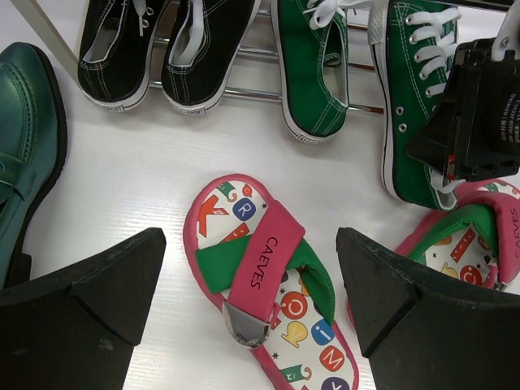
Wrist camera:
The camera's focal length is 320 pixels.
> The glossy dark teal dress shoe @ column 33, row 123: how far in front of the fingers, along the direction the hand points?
0.168 metres more.
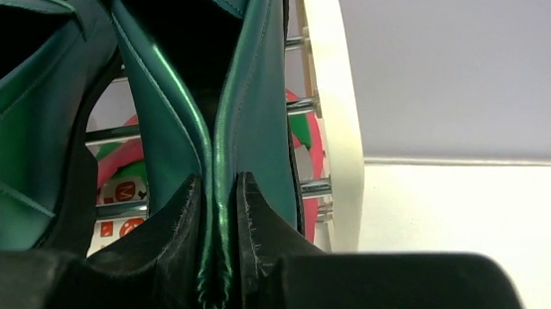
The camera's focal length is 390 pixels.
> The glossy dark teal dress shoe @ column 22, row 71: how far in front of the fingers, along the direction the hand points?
0.053 metres more.
